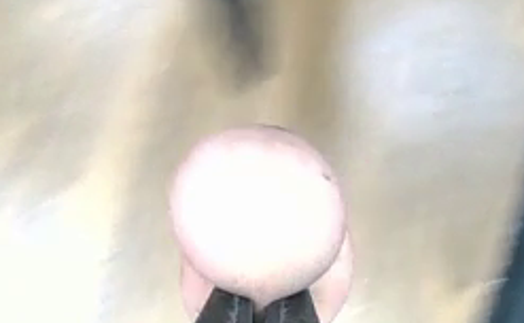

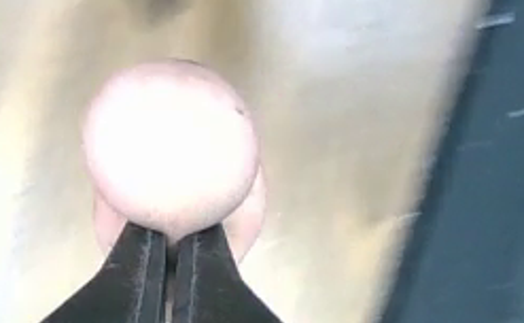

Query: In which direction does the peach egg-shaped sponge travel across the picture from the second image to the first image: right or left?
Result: right
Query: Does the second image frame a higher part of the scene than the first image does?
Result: no
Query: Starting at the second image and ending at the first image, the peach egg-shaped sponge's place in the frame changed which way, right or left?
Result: right
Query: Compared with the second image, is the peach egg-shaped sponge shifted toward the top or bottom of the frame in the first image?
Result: bottom
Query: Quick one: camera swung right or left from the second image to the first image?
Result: left
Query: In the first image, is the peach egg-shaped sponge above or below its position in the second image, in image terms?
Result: below
